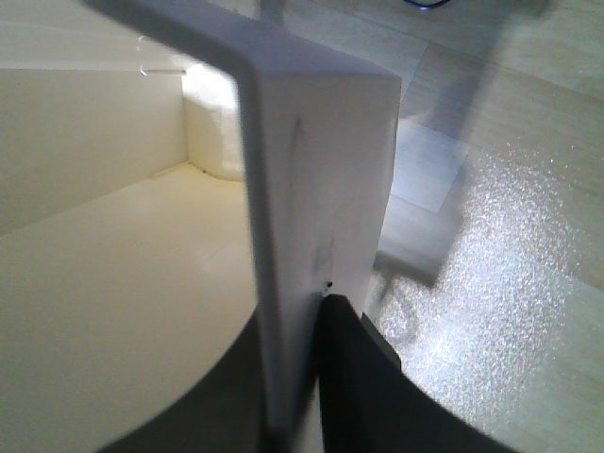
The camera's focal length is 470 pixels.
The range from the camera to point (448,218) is 76 centimetres.
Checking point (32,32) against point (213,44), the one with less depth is point (213,44).
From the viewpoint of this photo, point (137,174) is 51 centimetres away.
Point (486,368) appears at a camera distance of 75 centimetres.
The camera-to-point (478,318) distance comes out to 75 centimetres.
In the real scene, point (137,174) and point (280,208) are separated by 44 centimetres, point to point.
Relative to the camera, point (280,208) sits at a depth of 10 centimetres.
